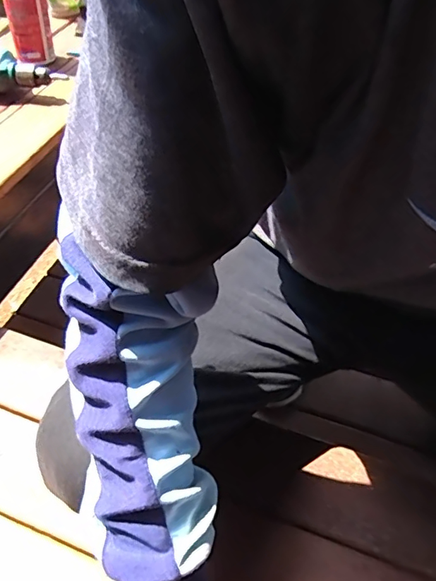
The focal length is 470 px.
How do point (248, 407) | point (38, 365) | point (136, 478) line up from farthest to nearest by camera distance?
point (38, 365)
point (248, 407)
point (136, 478)

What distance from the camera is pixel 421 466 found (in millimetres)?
572

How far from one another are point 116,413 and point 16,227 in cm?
51.0

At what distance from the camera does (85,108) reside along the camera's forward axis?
0.662 feet

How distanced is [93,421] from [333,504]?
0.292 metres

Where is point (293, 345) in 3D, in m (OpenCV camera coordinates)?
(0.065, 0.048, 0.420)

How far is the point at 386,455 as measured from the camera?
59.2 centimetres

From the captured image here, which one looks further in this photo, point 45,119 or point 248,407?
point 45,119

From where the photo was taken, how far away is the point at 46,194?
0.714m

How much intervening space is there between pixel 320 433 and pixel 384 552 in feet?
0.639

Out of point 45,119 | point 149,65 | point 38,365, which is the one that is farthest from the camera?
point 45,119

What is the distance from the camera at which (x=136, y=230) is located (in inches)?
7.87

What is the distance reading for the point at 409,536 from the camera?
0.440 metres

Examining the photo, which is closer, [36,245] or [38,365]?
[38,365]

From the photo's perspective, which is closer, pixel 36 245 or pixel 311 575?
pixel 311 575

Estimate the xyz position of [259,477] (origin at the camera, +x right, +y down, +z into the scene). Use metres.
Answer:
(0.039, 0.181, 0.462)

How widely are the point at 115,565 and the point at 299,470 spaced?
0.804 feet

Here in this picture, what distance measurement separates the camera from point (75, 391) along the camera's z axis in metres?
0.281

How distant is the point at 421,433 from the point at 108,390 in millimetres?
483

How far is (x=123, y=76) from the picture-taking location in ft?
0.548

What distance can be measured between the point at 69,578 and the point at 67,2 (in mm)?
1029

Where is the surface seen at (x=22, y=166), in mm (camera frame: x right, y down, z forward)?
(-256, -162, 599)

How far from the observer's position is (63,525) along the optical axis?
421mm
